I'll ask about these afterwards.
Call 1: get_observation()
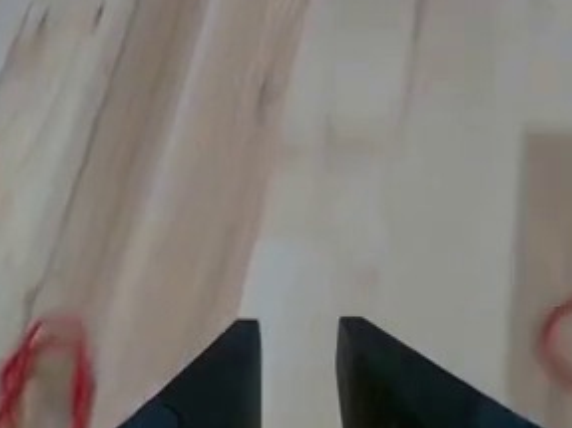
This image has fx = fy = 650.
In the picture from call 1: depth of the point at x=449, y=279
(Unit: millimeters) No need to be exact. 219 millimetres.
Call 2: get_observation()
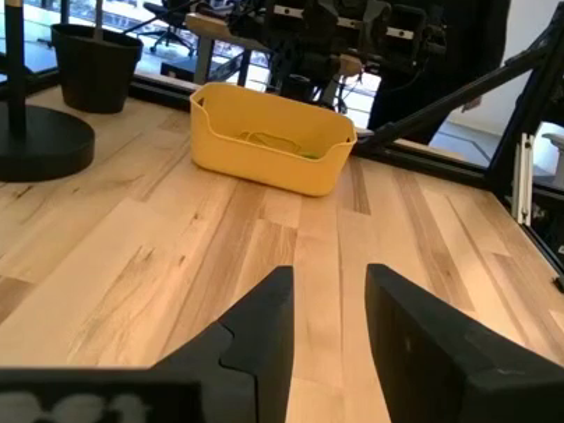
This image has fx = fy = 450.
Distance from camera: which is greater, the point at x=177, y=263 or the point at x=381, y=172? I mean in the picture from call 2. The point at x=381, y=172.
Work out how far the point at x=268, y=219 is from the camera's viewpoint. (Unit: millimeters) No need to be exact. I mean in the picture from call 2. 485 millimetres.
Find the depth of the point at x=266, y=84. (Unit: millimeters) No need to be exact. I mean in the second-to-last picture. 263 millimetres.
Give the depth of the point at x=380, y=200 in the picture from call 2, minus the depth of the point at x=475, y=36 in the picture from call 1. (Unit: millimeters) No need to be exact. 347 millimetres.
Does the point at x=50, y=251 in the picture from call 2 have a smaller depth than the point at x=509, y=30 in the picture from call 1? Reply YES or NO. NO.
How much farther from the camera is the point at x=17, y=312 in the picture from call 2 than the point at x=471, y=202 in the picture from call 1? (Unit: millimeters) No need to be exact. 65 millimetres.
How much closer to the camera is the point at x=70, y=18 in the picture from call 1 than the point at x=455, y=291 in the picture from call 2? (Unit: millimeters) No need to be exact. 155 millimetres.
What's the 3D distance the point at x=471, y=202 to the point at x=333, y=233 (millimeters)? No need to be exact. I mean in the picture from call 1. 49 millimetres.
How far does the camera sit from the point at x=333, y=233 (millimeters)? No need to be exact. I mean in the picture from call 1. 231 millimetres.
